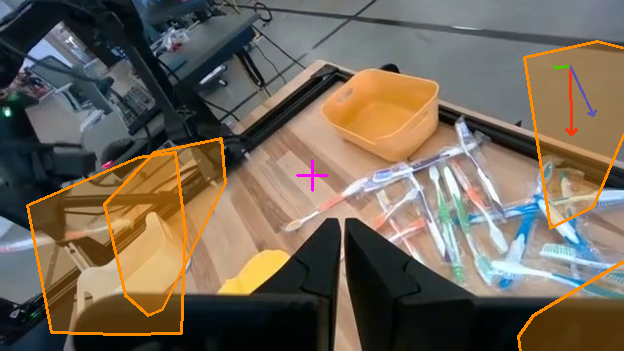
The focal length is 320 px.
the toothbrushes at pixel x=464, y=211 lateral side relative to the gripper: right
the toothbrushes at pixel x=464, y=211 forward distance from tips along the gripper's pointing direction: 29 cm
